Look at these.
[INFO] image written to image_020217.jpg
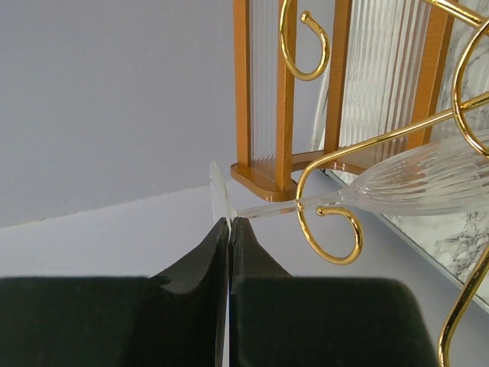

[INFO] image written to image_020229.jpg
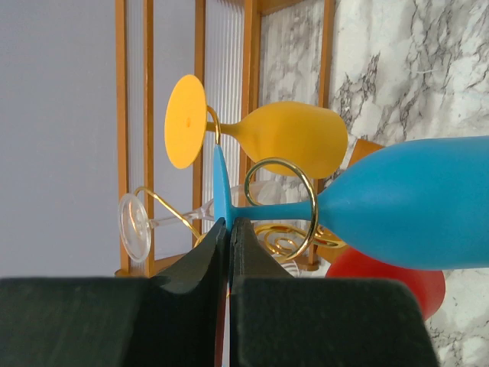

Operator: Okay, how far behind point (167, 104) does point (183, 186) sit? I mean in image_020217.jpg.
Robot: The depth of point (183, 186) minus the depth of point (167, 104) comes out to 0.105 m.
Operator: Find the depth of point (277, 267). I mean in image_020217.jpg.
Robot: The range from the camera to point (277, 267) is 0.085 m.
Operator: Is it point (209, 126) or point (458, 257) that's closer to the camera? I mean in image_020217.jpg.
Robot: Between point (209, 126) and point (458, 257), the one more in the foreground is point (458, 257).
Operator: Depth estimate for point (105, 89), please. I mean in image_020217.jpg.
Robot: Point (105, 89) appears at a camera distance of 0.461 m.
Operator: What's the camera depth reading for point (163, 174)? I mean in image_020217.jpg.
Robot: Relative to the camera, point (163, 174) sits at a depth of 0.588 m.
